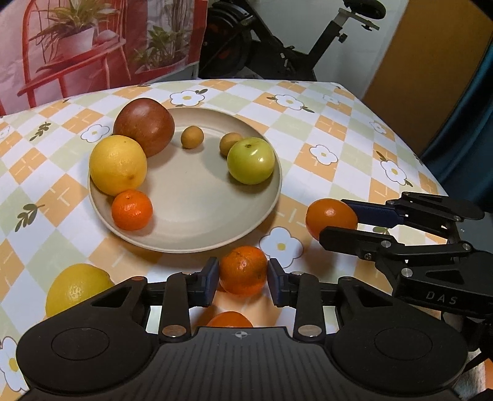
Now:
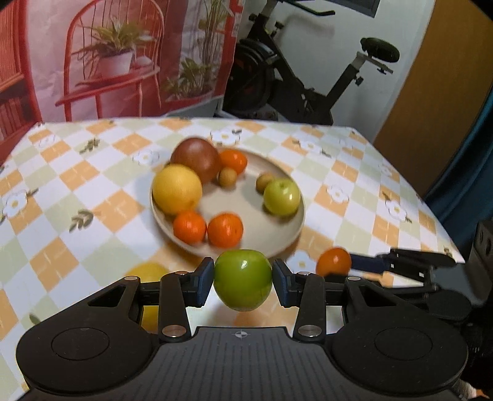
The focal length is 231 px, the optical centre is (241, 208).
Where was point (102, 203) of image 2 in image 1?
[47, 193]
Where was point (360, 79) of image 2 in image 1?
[344, 35]
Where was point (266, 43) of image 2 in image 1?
[241, 5]
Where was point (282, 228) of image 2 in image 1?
[253, 200]
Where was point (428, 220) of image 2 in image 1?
[430, 184]
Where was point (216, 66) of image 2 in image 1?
[187, 32]
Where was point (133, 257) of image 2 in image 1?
[75, 254]
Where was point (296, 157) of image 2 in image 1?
[272, 114]
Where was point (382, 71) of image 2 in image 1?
[367, 27]
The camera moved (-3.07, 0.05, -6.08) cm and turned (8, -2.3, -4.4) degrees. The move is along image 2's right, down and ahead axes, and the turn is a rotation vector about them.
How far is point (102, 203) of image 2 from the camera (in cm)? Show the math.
In image 1: (47, 193)
Lens distortion: too large to triangulate
Depth ≈ 26.4 cm
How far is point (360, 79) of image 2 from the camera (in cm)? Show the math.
In image 1: (344, 35)
Lens distortion: too large to triangulate
Depth ≈ 90.3 cm
